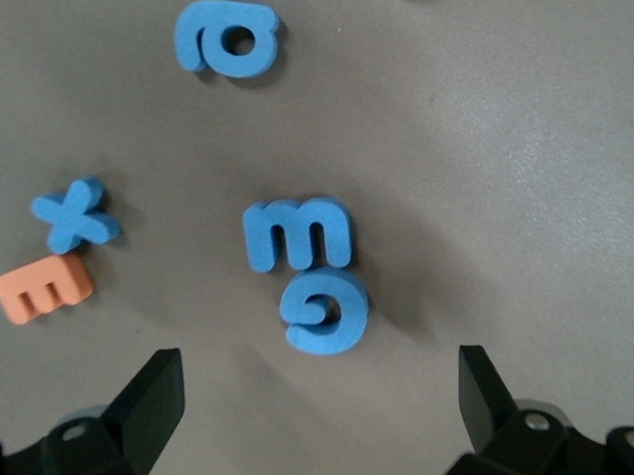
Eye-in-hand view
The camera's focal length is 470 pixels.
Please say if the orange letter is on the left or right of the tool.

left

vertical distance from gripper axis to the orange letter (end-effector frame) (m)?

0.019 up

how far is the orange letter in front of gripper along the direction its pointing
I need it in m.

0.012

